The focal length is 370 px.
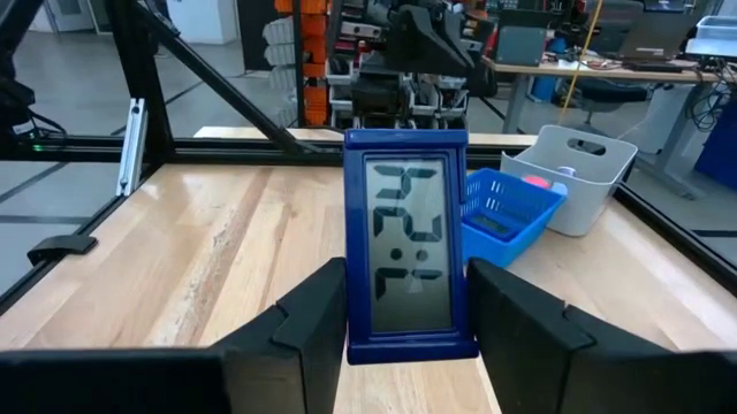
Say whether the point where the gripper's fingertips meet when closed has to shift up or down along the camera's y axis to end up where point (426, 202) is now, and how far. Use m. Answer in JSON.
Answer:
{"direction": "up", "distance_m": 0.020}

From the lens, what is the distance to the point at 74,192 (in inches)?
83.79

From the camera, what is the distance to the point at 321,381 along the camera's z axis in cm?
7.3

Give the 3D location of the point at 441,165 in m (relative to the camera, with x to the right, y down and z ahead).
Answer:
(0.020, -0.012, 0.102)

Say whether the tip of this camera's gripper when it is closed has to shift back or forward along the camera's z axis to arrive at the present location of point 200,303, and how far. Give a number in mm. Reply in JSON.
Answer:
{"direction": "forward", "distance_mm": 242}

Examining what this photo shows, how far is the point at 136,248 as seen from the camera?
1.370ft

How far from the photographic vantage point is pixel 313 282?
8.6 centimetres

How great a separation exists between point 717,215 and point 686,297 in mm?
2605

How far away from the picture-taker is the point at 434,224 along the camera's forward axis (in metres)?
0.100

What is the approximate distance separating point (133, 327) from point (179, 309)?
0.124ft

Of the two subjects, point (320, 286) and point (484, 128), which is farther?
point (484, 128)

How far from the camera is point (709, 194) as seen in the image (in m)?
2.506

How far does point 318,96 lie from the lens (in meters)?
2.597

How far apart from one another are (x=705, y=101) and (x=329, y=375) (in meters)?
3.269

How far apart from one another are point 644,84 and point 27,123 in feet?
11.167

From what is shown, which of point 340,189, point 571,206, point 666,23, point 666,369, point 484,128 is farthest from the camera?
point 484,128

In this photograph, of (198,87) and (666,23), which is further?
(198,87)

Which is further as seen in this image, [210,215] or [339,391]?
[210,215]

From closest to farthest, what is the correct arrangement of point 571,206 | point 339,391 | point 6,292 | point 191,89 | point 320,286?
point 320,286
point 339,391
point 6,292
point 571,206
point 191,89

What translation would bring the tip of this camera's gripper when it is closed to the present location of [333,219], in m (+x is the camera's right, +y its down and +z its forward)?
(-0.059, -0.005, 0.379)

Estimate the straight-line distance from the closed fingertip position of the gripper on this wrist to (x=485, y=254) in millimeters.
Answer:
300

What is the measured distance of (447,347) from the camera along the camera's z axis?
93 millimetres

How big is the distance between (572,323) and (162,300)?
37.5 centimetres

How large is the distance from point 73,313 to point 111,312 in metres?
0.032

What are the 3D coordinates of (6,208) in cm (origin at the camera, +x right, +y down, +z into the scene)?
(-192.7, 0.0, 195.3)

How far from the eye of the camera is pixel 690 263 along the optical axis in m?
0.433

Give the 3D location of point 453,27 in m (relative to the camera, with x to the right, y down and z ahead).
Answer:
(0.080, -0.176, 0.359)
